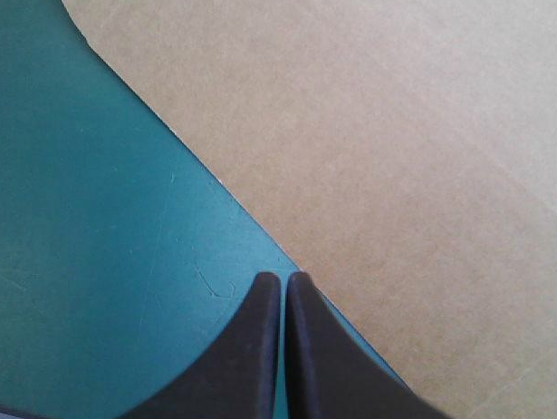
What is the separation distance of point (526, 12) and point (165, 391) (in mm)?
281

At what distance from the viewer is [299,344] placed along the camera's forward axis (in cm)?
8.6

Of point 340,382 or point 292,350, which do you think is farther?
point 292,350

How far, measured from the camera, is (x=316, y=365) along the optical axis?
78 mm

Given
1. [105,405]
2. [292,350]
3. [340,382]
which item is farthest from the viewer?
[105,405]

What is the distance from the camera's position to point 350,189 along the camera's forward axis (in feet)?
0.776

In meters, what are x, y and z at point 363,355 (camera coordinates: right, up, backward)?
(0.015, -0.026, -0.082)

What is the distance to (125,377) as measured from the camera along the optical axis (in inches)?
8.81

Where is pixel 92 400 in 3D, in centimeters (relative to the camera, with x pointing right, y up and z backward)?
(-9.0, -9.2, -22.3)

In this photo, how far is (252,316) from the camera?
0.310ft

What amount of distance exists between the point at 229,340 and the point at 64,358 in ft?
0.585

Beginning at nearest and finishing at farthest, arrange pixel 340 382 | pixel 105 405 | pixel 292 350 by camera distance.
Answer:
pixel 340 382 → pixel 292 350 → pixel 105 405

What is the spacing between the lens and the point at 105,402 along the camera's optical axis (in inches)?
8.75

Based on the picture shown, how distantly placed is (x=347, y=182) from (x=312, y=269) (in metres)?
0.049

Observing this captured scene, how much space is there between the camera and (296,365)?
0.085 metres

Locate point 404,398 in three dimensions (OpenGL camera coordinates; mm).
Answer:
(19, -28, -68)

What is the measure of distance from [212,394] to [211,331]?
163 millimetres

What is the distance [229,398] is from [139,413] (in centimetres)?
1.3

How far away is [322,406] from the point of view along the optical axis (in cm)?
6.5

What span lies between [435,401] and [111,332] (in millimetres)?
159

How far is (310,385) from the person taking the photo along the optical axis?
0.235ft

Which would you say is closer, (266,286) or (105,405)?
(266,286)
